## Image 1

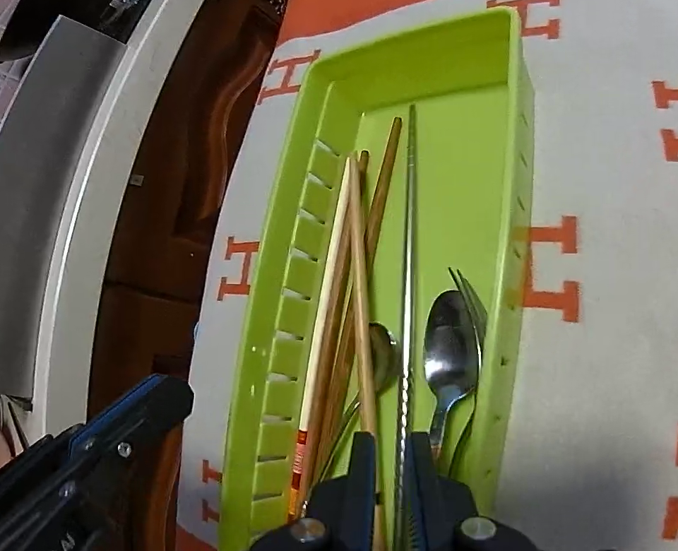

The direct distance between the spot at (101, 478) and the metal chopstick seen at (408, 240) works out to 0.162 metres.
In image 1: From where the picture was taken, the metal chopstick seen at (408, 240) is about 0.202 metres away.
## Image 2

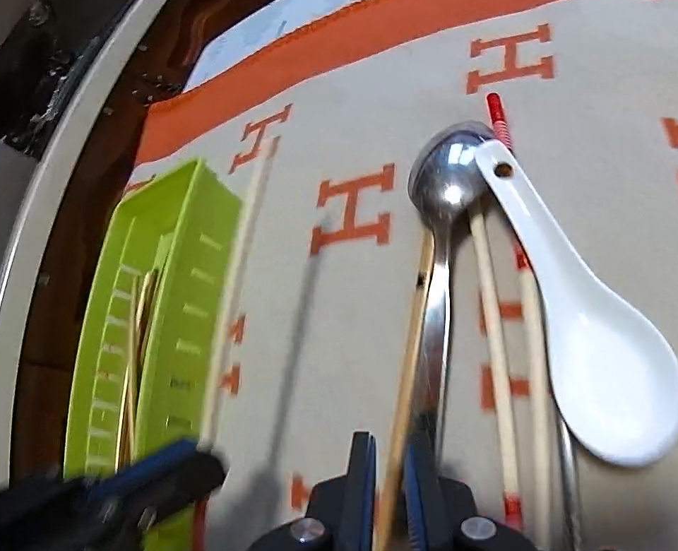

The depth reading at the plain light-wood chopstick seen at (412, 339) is 0.167 metres.
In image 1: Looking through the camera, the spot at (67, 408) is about 0.278 metres away.
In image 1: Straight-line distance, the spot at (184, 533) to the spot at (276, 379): 0.168 metres.
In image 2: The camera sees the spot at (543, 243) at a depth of 0.136 metres.
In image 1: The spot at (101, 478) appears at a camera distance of 0.110 metres.
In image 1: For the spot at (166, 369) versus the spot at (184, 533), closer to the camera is the spot at (184, 533).
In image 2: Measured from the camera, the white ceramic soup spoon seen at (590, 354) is 0.120 metres away.
